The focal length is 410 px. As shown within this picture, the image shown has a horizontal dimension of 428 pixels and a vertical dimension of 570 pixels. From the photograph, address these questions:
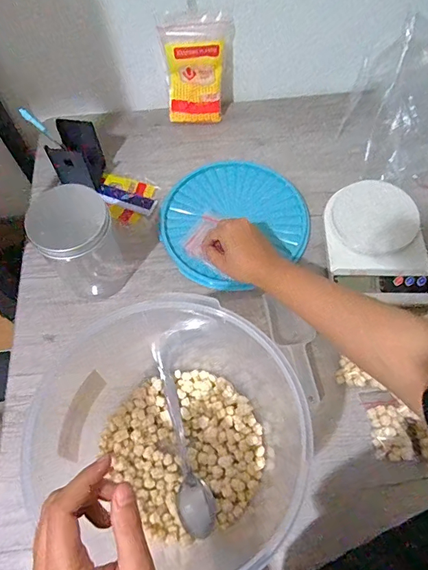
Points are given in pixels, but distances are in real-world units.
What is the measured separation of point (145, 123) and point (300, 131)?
0.846 feet

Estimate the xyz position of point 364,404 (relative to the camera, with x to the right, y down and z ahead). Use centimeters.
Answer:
(17.5, 13.9, 48.1)

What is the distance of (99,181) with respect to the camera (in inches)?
24.95

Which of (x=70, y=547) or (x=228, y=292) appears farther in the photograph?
(x=228, y=292)

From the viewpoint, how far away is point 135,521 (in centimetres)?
24.0

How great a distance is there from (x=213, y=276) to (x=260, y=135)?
10.77 inches

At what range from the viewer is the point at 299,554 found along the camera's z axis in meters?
0.425

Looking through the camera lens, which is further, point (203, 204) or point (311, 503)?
point (203, 204)

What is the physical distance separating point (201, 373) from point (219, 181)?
0.297 m

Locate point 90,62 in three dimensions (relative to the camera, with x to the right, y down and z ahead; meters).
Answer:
(-0.194, -0.350, 0.650)

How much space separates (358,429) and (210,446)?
0.555 ft

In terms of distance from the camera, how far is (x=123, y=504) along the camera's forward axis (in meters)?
0.240

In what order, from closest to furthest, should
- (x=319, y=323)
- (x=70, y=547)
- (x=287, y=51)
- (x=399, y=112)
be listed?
(x=70, y=547) < (x=319, y=323) < (x=399, y=112) < (x=287, y=51)

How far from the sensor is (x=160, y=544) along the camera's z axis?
1.301ft

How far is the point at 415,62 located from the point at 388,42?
2.55 inches

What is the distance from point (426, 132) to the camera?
0.620m

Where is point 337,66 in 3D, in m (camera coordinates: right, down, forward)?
(0.199, -0.352, 0.663)

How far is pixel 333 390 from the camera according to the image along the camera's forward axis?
1.613ft

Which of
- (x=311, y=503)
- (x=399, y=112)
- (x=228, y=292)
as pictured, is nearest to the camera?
(x=311, y=503)

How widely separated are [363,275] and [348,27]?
389 millimetres

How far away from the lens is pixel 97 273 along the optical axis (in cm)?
57.5

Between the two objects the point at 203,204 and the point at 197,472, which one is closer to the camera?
the point at 197,472

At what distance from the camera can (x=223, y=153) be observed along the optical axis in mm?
664
